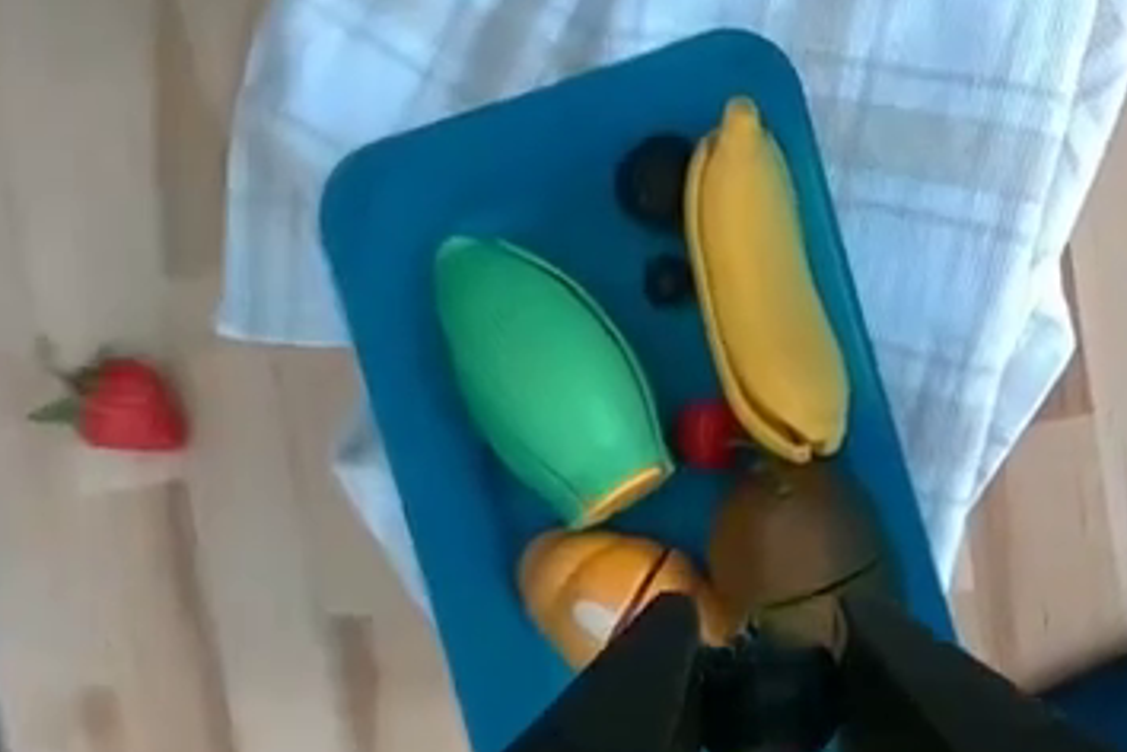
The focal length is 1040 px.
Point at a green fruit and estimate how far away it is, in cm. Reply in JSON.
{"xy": [549, 377], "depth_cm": 28.3}
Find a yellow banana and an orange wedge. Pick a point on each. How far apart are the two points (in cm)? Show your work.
Yellow banana: at (768, 285), depth ~ 28.3 cm
Orange wedge: at (590, 575), depth ~ 29.6 cm
Difference in the image plane ~ 9.5 cm
Depth difference = 29.6 - 28.3 = 1.3 cm
Straight-line distance = sqrt(difference in the image plane**2 + depth difference**2) = sqrt(9.5**2 + 1.3**2) = 9.6 cm
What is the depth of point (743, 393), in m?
0.290
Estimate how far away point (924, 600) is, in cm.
27.1
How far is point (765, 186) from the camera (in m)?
0.280
